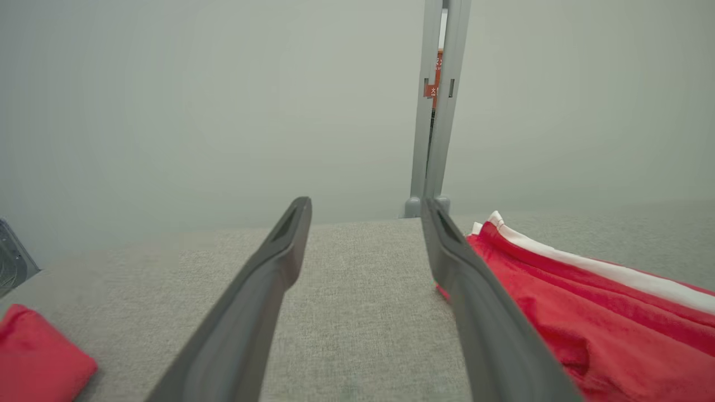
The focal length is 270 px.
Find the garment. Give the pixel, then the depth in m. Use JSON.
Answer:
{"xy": [586, 312], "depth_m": 0.174}

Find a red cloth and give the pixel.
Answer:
[38, 352]

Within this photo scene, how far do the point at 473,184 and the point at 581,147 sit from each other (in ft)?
0.84

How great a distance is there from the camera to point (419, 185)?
0.62 m

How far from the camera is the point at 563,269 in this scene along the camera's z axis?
22.1cm

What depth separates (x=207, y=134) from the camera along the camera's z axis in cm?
53.6

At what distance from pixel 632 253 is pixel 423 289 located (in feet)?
0.74

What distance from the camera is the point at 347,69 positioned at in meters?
0.50

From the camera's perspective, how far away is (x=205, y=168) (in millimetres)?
569

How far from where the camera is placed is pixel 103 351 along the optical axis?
0.601 feet

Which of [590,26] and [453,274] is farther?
[590,26]

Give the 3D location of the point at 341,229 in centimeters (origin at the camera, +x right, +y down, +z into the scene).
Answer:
(-1.9, 4.3, 31.7)

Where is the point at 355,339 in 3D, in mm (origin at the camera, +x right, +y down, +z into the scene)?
(-1, 103, 189)

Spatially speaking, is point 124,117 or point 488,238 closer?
point 488,238

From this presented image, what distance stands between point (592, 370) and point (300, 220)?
0.568 feet

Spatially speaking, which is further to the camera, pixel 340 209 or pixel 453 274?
pixel 340 209

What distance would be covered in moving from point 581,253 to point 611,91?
0.50 meters

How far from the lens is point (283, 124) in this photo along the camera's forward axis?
53.8 centimetres

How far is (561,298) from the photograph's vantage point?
7.50 inches
